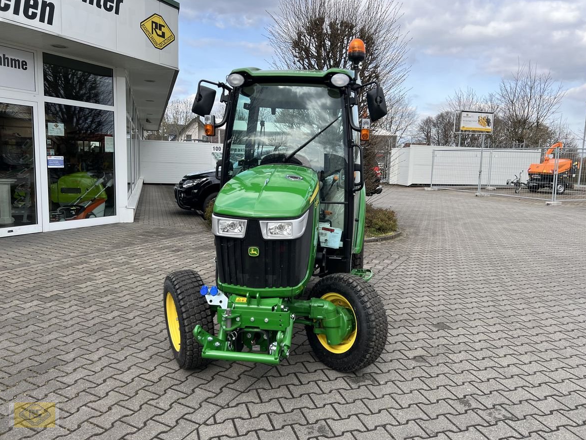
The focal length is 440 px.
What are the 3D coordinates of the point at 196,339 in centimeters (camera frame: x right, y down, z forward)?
(-68, 84, 309)

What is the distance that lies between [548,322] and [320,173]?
299cm

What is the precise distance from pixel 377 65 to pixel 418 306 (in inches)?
280

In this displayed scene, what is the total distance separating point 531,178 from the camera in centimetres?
2000

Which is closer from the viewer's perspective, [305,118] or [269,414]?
[269,414]

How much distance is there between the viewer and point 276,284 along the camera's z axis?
123 inches

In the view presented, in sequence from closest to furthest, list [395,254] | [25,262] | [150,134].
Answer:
[25,262], [395,254], [150,134]

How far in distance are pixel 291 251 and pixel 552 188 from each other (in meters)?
19.1

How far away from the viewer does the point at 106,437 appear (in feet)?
8.46

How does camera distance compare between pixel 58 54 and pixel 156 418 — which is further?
pixel 58 54

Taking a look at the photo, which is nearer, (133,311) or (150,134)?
(133,311)

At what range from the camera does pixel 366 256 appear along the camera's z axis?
297 inches

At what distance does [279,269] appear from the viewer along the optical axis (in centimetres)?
311

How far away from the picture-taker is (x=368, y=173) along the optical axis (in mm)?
10106

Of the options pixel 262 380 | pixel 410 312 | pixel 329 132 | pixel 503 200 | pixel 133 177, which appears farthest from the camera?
pixel 503 200

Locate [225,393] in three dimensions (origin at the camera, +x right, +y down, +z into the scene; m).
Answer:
(-0.47, 1.21, 3.08)

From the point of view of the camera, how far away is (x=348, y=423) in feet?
9.12

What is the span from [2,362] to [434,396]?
329 cm

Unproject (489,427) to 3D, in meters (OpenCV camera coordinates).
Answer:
(1.24, 1.31, 2.78)

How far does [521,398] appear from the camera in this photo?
316 centimetres

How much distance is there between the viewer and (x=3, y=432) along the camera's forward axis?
8.50ft

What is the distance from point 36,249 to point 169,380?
5040 millimetres

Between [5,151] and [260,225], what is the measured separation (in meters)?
7.08
